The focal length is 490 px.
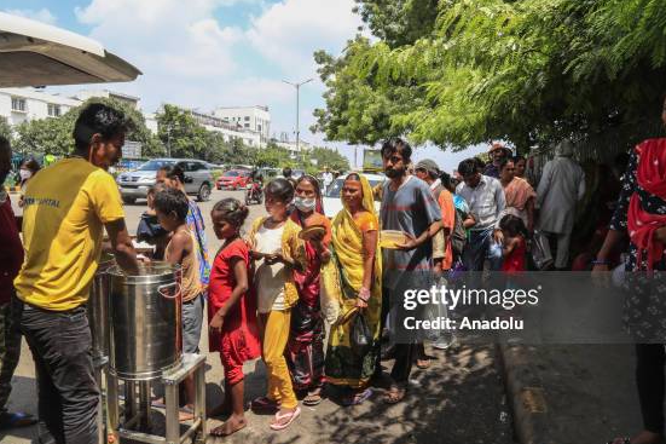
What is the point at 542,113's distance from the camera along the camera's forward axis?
17.8 ft

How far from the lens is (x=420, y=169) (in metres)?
5.55

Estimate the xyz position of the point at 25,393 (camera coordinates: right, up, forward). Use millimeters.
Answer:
(-2325, -1300, 3680)

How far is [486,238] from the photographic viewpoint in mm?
5336

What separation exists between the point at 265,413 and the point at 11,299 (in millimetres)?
1823

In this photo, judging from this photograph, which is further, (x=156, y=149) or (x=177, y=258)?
(x=156, y=149)

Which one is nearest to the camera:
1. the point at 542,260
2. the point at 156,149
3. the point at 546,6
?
the point at 546,6

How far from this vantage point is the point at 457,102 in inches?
211

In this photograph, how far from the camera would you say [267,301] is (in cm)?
332

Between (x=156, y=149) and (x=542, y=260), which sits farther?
(x=156, y=149)

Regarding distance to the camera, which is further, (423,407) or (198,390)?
(423,407)

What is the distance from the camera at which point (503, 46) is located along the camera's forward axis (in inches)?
146

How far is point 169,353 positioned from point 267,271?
33.9 inches

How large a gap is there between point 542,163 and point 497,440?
6440mm

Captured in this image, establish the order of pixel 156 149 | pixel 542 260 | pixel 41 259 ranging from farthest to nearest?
pixel 156 149 → pixel 542 260 → pixel 41 259

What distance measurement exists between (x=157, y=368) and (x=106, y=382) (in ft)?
1.28

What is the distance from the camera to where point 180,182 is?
474 centimetres

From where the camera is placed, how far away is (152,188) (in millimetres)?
4080

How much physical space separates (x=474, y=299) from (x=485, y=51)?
2.85m

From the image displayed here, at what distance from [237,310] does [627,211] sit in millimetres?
2285

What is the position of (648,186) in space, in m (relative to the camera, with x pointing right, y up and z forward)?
(1.48, 0.16, 2.35)

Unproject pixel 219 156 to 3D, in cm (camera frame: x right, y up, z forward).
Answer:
(-1493, 856, 6450)

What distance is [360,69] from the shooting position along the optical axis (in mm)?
4080
